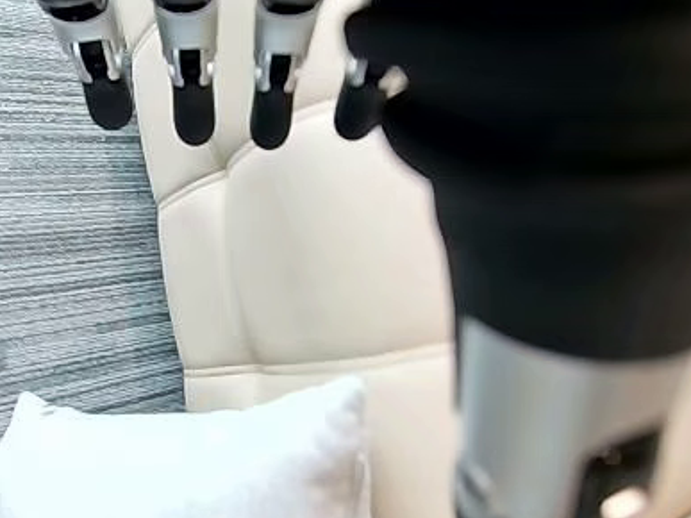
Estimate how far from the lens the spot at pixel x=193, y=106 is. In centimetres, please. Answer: 16.6
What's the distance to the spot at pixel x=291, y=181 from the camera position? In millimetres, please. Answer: 440
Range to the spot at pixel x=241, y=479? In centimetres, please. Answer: 37.6
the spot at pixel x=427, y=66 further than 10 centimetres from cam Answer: No
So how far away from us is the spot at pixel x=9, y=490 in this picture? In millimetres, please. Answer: 520
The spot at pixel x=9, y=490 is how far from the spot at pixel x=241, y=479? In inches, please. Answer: 11.9
